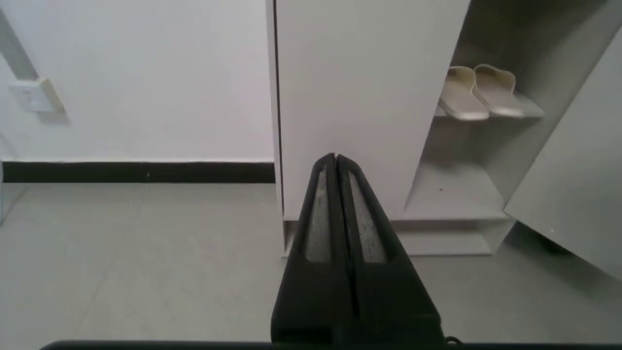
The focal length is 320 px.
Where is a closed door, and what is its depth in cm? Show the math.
Location: (369, 87)
Endpoints: (280, 108), (434, 108)
Size in pixels = 434 - 280 = 154 px
Physical size ~ 23.5 cm
Depth = focal length * physical size / size in pixels = 320 * 23.5 / 154 = 48.8 cm
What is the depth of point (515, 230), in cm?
81.4
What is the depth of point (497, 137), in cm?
73.2
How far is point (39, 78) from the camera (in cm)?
71.7
